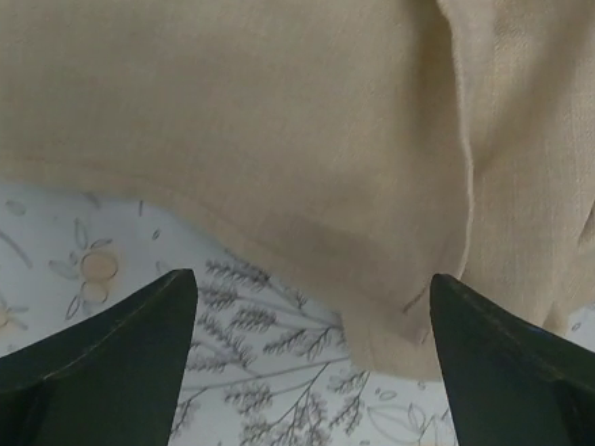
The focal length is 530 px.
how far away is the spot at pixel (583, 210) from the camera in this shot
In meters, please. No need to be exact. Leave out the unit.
0.15
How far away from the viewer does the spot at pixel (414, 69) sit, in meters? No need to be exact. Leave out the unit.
0.16
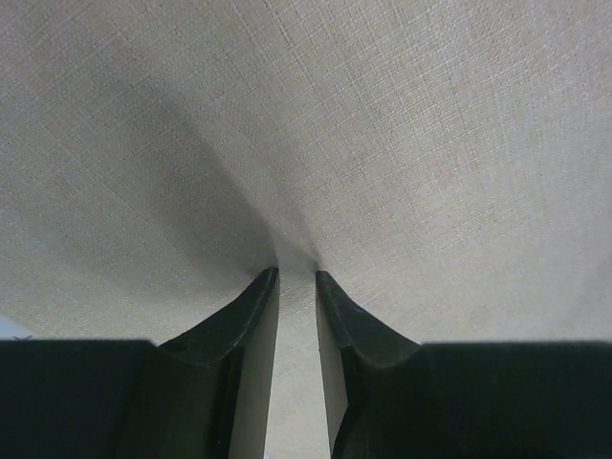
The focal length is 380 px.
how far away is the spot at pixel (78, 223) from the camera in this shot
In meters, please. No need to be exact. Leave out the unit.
0.13
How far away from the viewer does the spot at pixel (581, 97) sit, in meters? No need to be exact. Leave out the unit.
0.12
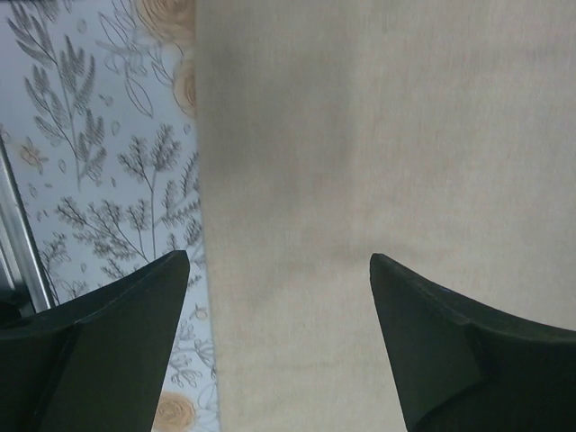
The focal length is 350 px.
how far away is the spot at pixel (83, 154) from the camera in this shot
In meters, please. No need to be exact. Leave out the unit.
0.19
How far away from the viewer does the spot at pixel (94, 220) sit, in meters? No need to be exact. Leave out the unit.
0.20
